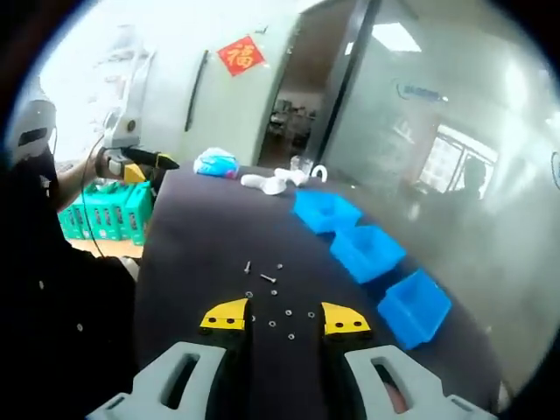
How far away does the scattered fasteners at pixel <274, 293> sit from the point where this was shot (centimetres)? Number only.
25.8
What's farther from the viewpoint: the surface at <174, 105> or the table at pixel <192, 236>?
surface at <174, 105>
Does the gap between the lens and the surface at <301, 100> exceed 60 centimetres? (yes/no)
yes
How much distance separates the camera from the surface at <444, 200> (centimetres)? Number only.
42.7
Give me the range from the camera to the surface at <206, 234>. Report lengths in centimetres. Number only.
31.9
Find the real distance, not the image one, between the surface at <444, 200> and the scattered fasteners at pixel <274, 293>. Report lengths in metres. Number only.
0.558
